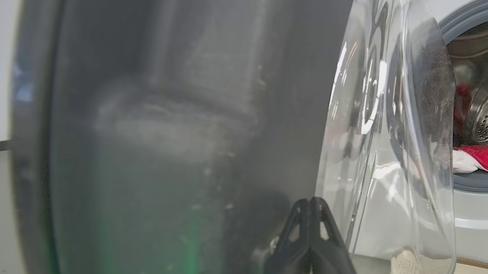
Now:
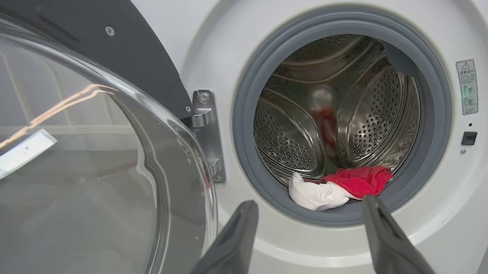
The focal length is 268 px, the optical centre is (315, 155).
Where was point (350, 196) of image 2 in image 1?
[479, 166]
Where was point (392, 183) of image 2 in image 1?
out of view
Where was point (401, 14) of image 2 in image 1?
out of view
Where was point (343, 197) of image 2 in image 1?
[472, 166]
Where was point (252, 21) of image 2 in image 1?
out of view
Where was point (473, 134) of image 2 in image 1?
out of view
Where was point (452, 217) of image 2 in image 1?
out of view
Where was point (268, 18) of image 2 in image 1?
out of view
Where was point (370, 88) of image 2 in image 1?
out of view
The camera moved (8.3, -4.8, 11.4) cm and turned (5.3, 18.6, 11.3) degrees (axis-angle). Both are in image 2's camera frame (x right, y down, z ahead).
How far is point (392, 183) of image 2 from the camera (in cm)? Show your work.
In image 1: out of view, so can't triangulate
Estimated depth ≈ 46.0 cm
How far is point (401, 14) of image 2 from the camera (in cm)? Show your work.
In image 1: out of view, so can't triangulate
Estimated depth ≈ 32.6 cm
